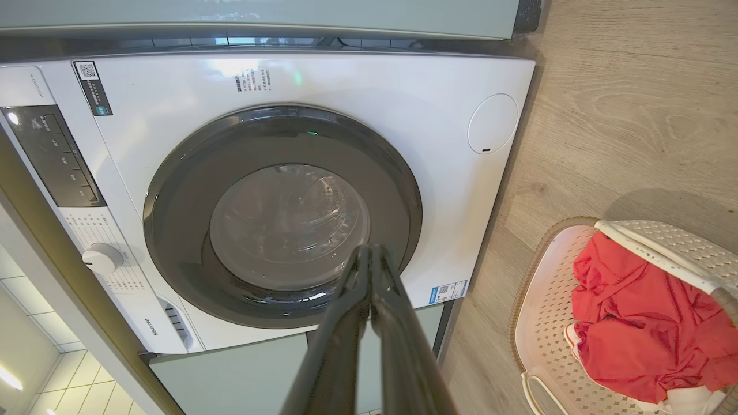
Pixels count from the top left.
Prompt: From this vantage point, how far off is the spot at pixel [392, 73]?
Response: 17.9 inches

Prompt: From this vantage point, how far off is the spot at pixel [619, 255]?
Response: 13.5 inches

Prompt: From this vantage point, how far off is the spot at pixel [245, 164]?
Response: 18.0 inches

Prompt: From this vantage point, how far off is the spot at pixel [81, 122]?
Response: 15.2 inches

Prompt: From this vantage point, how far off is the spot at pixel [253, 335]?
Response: 26.4 inches

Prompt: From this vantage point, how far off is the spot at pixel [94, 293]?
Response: 20.6 inches

